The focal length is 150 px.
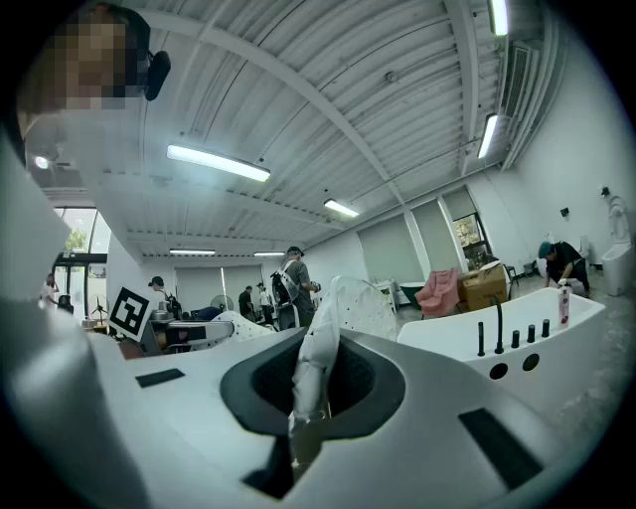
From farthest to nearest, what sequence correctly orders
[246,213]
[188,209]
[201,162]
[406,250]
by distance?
[406,250] → [246,213] → [188,209] → [201,162]

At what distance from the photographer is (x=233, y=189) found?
2189 mm

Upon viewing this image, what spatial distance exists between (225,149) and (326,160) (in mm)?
1425

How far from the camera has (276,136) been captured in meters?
1.512

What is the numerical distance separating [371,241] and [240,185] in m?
3.862

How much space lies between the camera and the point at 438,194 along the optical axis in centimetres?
318.7

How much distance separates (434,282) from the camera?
239.3 centimetres

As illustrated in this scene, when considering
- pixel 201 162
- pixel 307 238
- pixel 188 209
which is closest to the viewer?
pixel 201 162

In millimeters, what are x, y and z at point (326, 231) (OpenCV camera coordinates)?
(327, -748, 5112)

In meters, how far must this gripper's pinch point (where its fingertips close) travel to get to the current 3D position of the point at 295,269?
1.782

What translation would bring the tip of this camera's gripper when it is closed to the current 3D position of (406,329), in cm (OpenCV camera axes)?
(85.2, 66.8, 109.2)

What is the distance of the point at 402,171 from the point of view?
2.590 meters

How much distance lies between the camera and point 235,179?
1.990 metres

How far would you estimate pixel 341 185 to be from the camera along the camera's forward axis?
280.6cm

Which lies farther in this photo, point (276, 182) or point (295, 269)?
point (276, 182)

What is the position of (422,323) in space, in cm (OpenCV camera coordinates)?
(102.4, 68.5, 119.8)

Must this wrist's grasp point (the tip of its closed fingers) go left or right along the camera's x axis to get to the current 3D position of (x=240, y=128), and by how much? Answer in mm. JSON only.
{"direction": "left", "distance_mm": 833}

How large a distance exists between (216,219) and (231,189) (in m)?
1.089

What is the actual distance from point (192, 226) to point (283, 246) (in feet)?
10.022

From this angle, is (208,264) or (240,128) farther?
(208,264)

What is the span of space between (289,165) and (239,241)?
2947 millimetres

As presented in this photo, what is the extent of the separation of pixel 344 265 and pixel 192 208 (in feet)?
14.262

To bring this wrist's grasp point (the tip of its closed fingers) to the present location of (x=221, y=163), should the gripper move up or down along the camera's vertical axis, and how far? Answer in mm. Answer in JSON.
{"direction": "up", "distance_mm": 1010}

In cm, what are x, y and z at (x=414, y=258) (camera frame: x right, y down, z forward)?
(269.2, 16.8, 370.3)

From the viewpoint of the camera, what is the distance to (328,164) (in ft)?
7.139

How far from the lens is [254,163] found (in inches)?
71.68

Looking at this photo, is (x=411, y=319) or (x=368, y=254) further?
(x=368, y=254)
